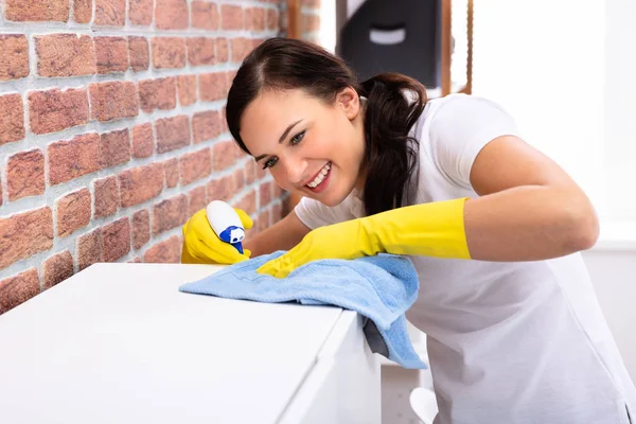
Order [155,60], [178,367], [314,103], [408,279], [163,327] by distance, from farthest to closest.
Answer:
[155,60] > [314,103] > [408,279] > [163,327] > [178,367]

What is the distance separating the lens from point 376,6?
2250 millimetres

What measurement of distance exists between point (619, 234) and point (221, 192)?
53.6 inches

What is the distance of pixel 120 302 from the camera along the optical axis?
1.03 m

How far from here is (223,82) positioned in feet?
6.42

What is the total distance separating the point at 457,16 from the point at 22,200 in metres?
1.73

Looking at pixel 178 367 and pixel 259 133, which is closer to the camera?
pixel 178 367

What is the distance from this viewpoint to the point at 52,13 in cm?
116

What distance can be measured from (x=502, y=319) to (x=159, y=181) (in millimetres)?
744

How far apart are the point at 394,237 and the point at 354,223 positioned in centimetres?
8

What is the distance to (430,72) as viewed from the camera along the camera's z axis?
227 centimetres

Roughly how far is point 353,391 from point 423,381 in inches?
49.6

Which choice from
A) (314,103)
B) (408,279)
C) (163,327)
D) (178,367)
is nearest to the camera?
(178,367)

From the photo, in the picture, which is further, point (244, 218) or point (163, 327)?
point (244, 218)

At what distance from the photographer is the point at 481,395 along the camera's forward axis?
4.32ft

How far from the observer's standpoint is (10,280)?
1.08m

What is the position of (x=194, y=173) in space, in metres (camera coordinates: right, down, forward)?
(-0.29, -0.09, 1.77)

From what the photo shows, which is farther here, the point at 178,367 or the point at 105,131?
the point at 105,131

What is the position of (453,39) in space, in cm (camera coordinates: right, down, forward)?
(42, -53, 237)

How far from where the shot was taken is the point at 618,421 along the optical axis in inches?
49.6

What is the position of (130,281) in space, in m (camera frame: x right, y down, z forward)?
(-0.28, 0.10, 1.15)

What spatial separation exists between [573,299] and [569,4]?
5.40 ft

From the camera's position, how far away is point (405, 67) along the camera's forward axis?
89.7 inches
